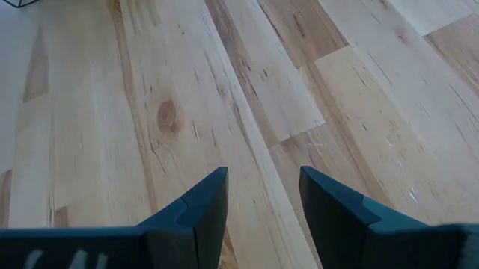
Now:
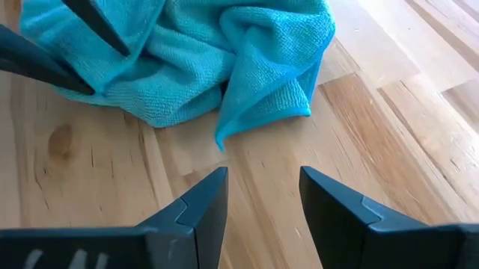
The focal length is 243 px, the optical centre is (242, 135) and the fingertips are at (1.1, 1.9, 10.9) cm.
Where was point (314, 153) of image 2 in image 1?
[425, 111]
